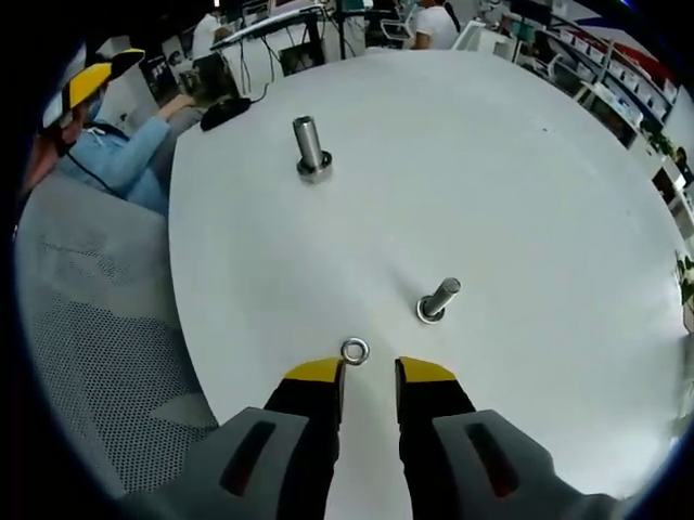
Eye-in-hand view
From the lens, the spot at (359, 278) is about 7 in away.
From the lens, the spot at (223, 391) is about 5 in away.
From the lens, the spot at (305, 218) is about 8 in away.
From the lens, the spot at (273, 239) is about 8 in away.
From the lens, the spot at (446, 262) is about 7 in away.
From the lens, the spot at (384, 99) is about 12 in away.
